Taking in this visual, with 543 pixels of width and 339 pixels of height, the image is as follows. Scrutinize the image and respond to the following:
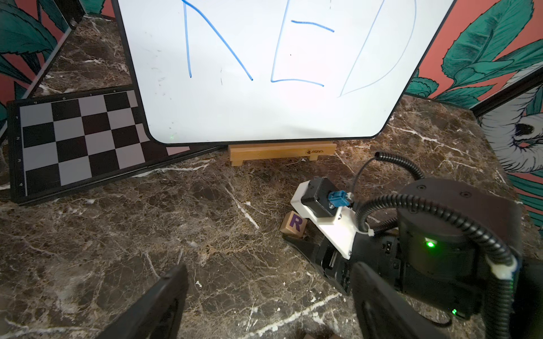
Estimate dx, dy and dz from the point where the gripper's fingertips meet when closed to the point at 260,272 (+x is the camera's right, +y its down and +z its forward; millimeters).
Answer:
(-10, 100, 189)

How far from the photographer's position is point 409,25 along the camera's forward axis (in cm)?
26.7

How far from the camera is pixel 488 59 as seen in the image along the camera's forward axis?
21.09 inches

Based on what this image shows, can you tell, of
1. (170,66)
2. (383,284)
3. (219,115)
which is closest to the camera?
(383,284)

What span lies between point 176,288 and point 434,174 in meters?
0.600

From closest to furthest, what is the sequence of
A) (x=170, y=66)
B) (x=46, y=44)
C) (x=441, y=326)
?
(x=170, y=66) < (x=441, y=326) < (x=46, y=44)

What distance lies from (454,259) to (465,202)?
0.133ft

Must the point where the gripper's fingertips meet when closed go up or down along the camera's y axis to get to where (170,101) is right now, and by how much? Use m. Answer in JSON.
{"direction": "up", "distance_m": 0.123}

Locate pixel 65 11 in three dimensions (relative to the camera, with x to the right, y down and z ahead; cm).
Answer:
(-41.6, -29.7, 39.1)

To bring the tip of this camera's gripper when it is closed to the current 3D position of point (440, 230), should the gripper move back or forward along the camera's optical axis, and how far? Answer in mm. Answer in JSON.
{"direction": "forward", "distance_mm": 42}

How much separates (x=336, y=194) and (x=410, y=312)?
0.492 feet

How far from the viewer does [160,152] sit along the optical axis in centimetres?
28.6

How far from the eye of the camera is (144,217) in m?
0.273

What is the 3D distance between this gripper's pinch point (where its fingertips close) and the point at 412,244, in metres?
0.136

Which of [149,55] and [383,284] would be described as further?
[149,55]

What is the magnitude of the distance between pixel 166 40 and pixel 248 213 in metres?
0.240

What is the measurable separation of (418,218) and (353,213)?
91 mm

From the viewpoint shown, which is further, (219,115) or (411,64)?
(411,64)

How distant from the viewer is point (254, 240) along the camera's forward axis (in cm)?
30.0

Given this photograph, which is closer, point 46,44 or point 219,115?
point 219,115

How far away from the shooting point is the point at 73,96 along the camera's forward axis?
0.285m

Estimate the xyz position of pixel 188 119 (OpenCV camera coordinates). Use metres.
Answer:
(-0.106, -0.057, 0.257)

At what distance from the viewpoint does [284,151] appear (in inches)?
12.28

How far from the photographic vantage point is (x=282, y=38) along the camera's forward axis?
0.758 feet

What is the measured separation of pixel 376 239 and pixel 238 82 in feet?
0.805

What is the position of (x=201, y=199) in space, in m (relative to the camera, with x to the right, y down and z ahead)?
(-0.105, 0.052, 0.304)

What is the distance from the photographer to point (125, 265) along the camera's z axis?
246 millimetres
